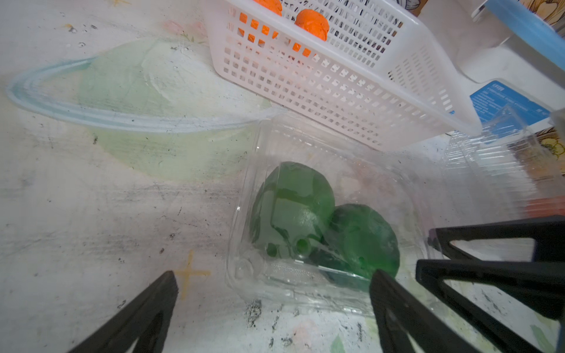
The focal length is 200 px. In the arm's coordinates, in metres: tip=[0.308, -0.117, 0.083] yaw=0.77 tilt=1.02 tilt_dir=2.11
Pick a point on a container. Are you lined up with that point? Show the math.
Container: at (365, 177)
Where the gripper would land if it went straight down: (242, 285)
Error right in the image ≈ 0.156 m
Error up in the image ≈ 0.119 m
Image right, in the arm's axes = (cos(yaw), sin(yaw)) = (cos(0.77), sin(0.77)) = (0.718, 0.696)
Image up, in the arm's axes = (-sin(yaw), cos(yaw)) = (-0.696, 0.718)
Move = error right * image right + error up * image up = 0.156 * (0.718, 0.696) + 0.119 * (-0.696, 0.718) = (0.029, 0.194) m
New position = tip + move = (0.308, -0.117) + (0.029, 0.194) = (0.337, 0.077) m
Length of the move = sqrt(0.029^2 + 0.194^2) = 0.196 m
Lined up (within 0.02 m)? 0.196 >= 0.02, so no
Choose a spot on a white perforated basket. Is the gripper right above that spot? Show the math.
White perforated basket: at (371, 82)
Where the gripper would land if it went straight down: (242, 285)
Error right in the image ≈ 0.095 m
Error up in the image ≈ 0.163 m
Image right, in the arm's axes = (cos(yaw), sin(yaw)) = (cos(0.77), sin(0.77)) = (0.718, 0.696)
Image up, in the arm's axes = (-sin(yaw), cos(yaw)) = (-0.696, 0.718)
Move = error right * image right + error up * image up = 0.095 * (0.718, 0.696) + 0.163 * (-0.696, 0.718) = (-0.045, 0.183) m
New position = tip + move = (0.308, -0.117) + (-0.045, 0.183) = (0.263, 0.066) m
Length of the move = sqrt((-0.045)^2 + 0.183^2) = 0.188 m
Lined up (within 0.02 m)? 0.188 >= 0.02, so no
